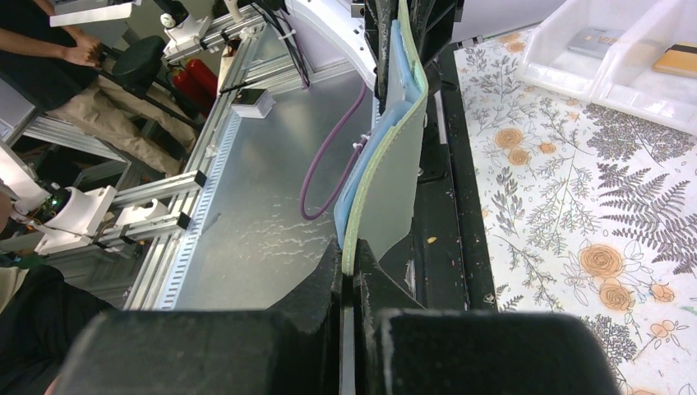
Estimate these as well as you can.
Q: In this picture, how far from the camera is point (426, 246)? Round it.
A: 19 in.
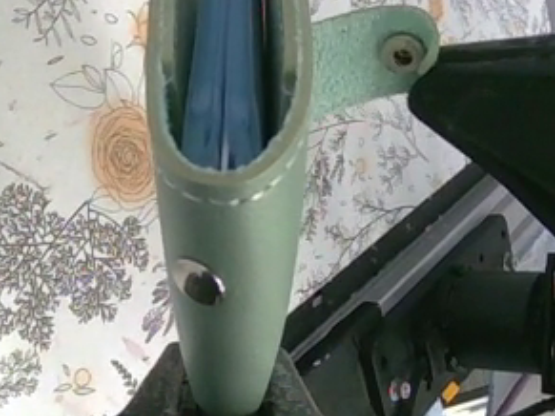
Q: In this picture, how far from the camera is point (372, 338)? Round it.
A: 18 in.
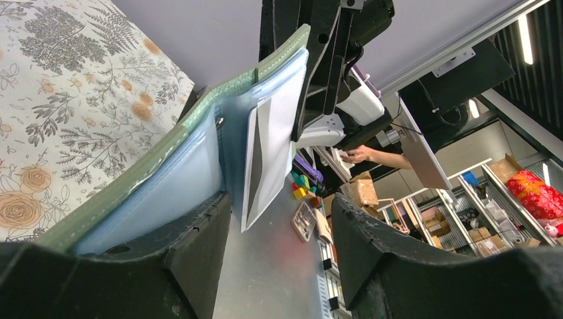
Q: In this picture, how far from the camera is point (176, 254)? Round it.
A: 3 in.
